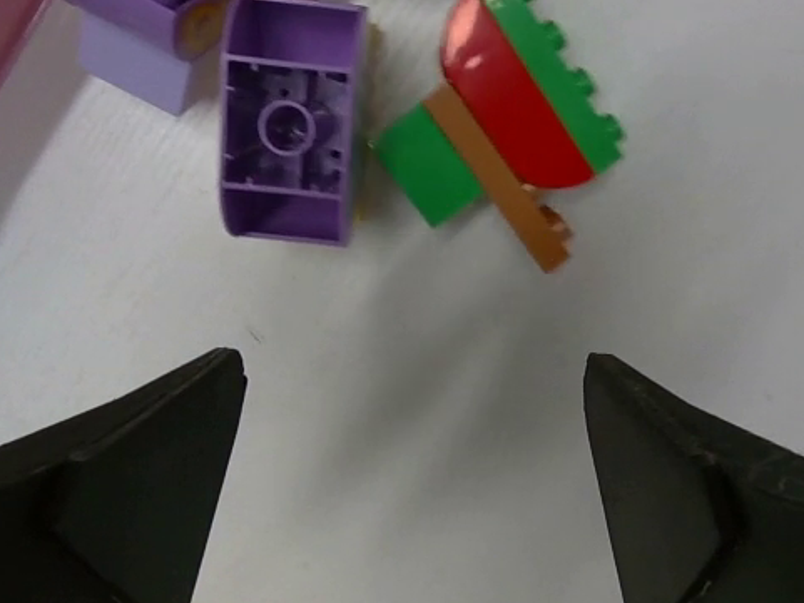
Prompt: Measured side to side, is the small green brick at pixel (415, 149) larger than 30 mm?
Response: No.

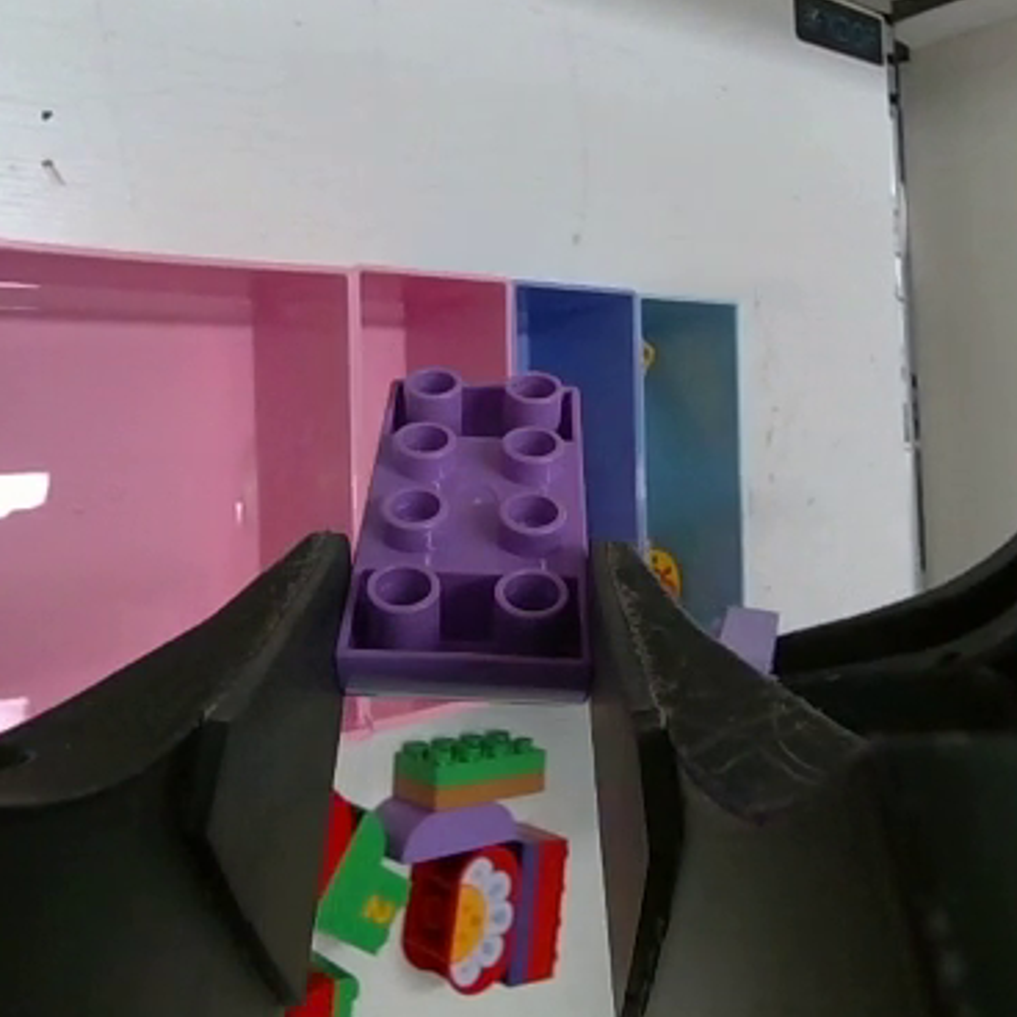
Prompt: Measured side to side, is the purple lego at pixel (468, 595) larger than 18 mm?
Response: Yes.

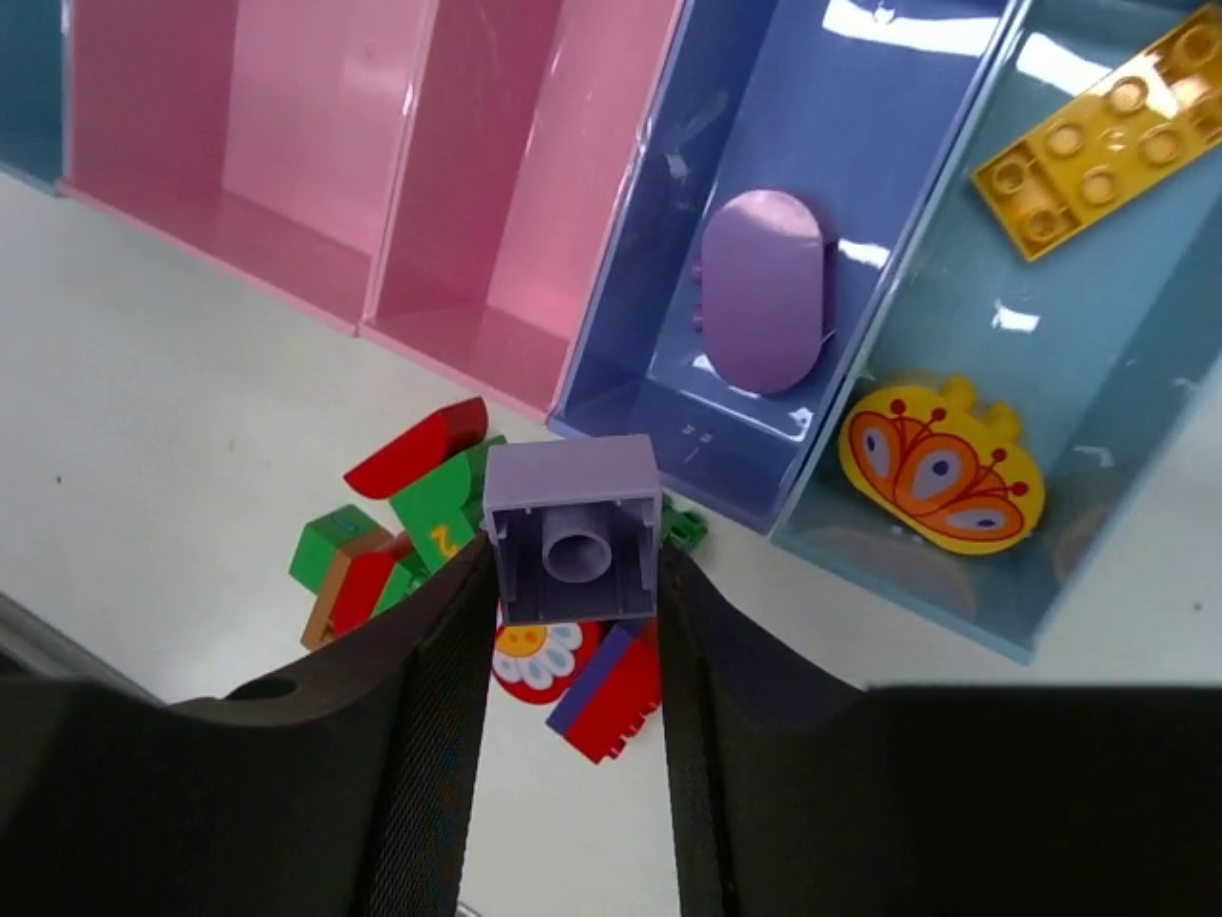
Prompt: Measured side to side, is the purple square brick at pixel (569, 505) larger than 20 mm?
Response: Yes.

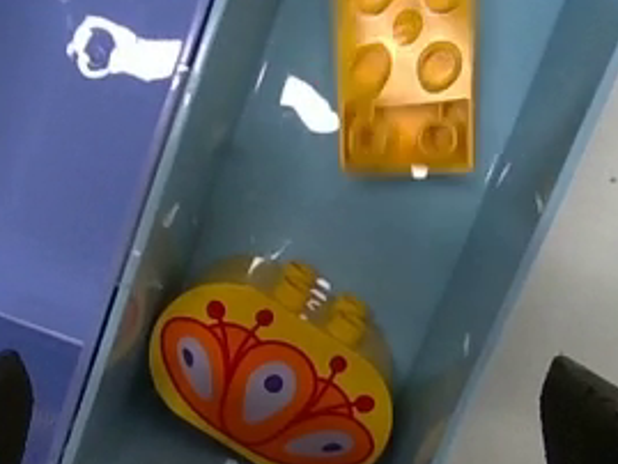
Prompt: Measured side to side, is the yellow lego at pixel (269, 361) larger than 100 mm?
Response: No.

